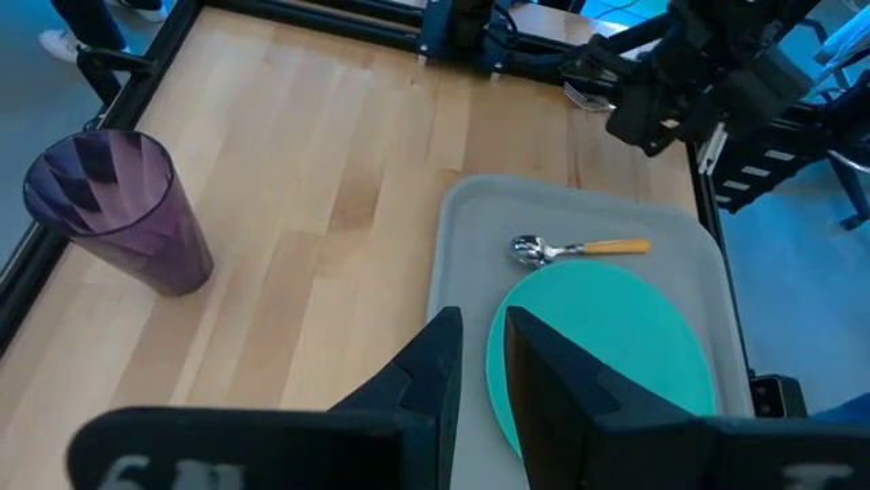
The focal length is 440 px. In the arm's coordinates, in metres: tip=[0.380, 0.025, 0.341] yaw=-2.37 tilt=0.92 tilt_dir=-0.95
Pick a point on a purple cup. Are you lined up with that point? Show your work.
Purple cup: at (103, 191)
Spot straight below the gripper: (377, 468)
Offset right in the picture ≈ -0.242 m
Offset up in the picture ≈ 0.184 m
Picture right, in the arm's axes = (cos(yaw), sin(yaw)) = (cos(-2.37), sin(-2.37)) = (-0.717, -0.697)
Picture up, in the arm's axes = (-sin(yaw), cos(yaw)) = (0.697, -0.717)
Move = offset right × picture right + offset up × picture up = -0.242 × (-0.717, -0.697) + 0.184 × (0.697, -0.717) = (0.302, 0.037) m
New position = tip + move = (0.380, 0.025) + (0.302, 0.037) = (0.682, 0.062) m
Length of the move = √(0.302² + 0.037²) = 0.304 m
Lined up (within 0.02 m)? 0.304 ≥ 0.02, so no
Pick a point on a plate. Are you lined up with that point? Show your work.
Plate: at (612, 313)
Spot straight below the gripper: (377, 468)
Offset right in the picture ≈ 0.255 m
Offset up in the picture ≈ 0.162 m
Picture right, in the arm's axes = (cos(yaw), sin(yaw)) = (cos(-2.37), sin(-2.37)) = (-0.717, -0.697)
Picture up, in the arm's axes = (-sin(yaw), cos(yaw)) = (0.697, -0.717)
Move = offset right × picture right + offset up × picture up = 0.255 × (-0.717, -0.697) + 0.162 × (0.697, -0.717) = (-0.070, -0.294) m
New position = tip + move = (0.380, 0.025) + (-0.070, -0.294) = (0.310, -0.269) m
Length of the move = √((-0.070)² + (-0.294)²) = 0.302 m
Lined up (within 0.02 m)? 0.302 ≥ 0.02, so no
